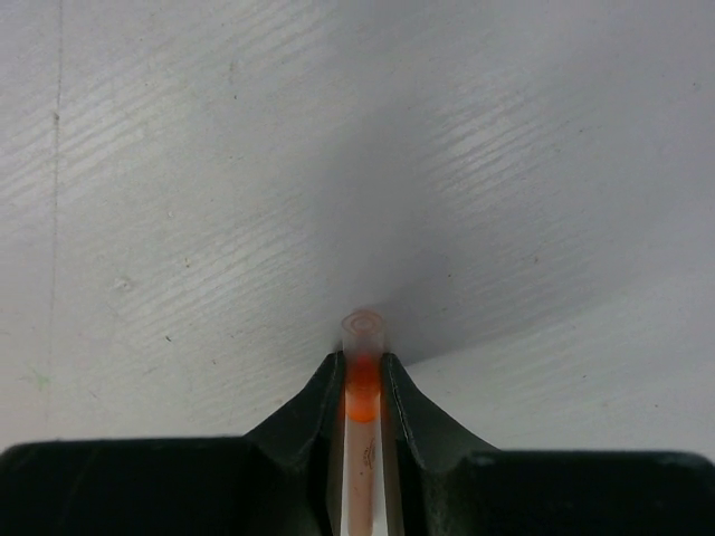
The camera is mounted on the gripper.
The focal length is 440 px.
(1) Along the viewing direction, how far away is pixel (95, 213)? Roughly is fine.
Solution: 12 centimetres
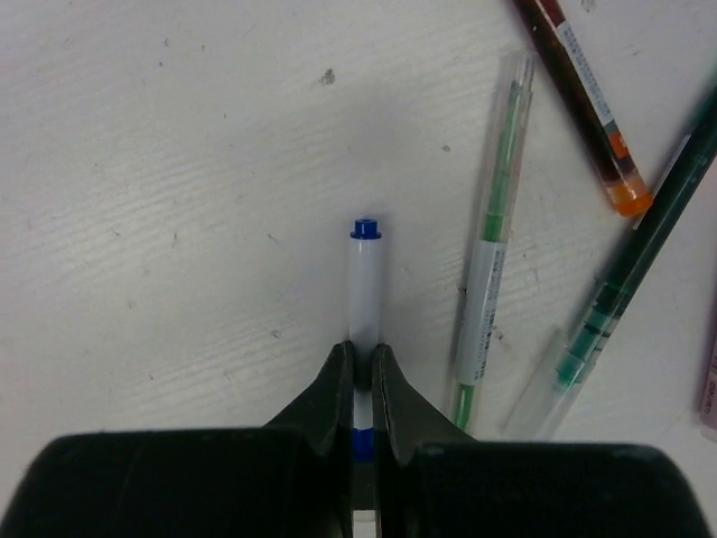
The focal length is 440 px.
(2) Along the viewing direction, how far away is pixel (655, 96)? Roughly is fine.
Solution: 13 centimetres
